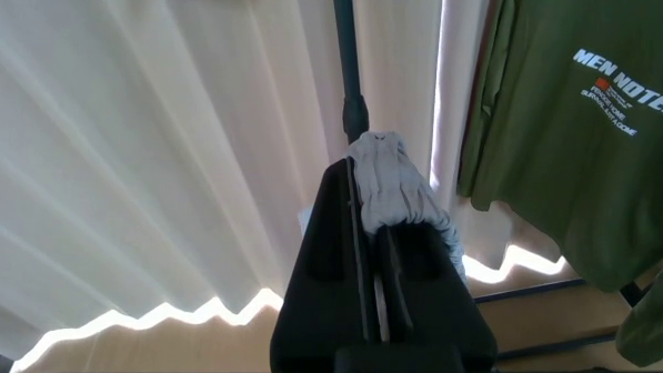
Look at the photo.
(1) Please estimate how far pixel column 600, row 34 lies from pixel column 79, row 134. Give it in millimetres.
Solution: It comes to 835 millimeters.
(2) Please tell me the depth of pixel column 523, row 265 as seen from the camera. Give it in millimetres.
Solution: Around 1164 millimeters.
(3) Where along the depth axis is pixel column 600, row 34, counting from the camera? Give it in millimetres.
Solution: About 471 millimeters.
